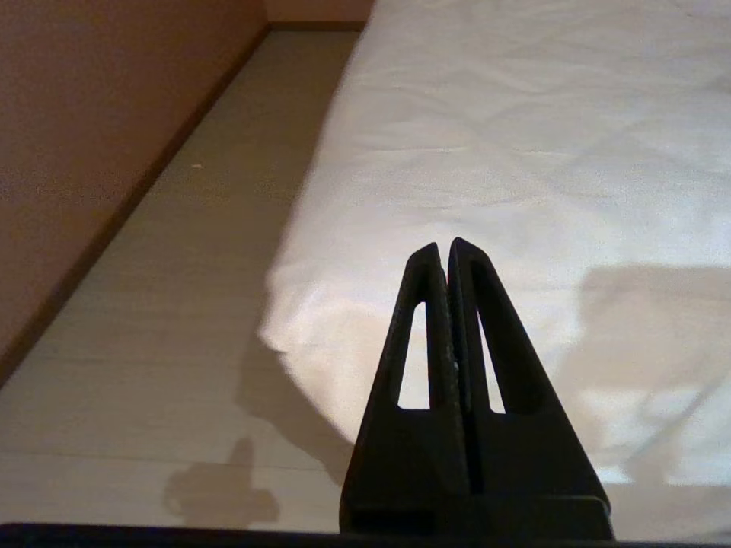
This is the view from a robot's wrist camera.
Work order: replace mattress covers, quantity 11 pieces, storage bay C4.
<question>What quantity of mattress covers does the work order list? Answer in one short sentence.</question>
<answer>The work order lists 11 pieces.</answer>
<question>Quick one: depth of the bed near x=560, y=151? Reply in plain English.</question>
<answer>I'd say 44.0 centimetres.</answer>
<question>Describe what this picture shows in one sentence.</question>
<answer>A closed black two-fingered gripper points toward a white quilted surface that looks like a bed or mattress, with a pale floor and a reddish-brown wall to the left.</answer>
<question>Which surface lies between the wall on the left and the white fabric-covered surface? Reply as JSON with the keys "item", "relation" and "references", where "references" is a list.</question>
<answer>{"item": "floor", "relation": "between", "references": ["wall", "white fabric-covered surface"]}</answer>
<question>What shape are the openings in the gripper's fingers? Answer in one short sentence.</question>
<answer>The openings are tall and narrow, tapering toward the top like slim triangles.</answer>
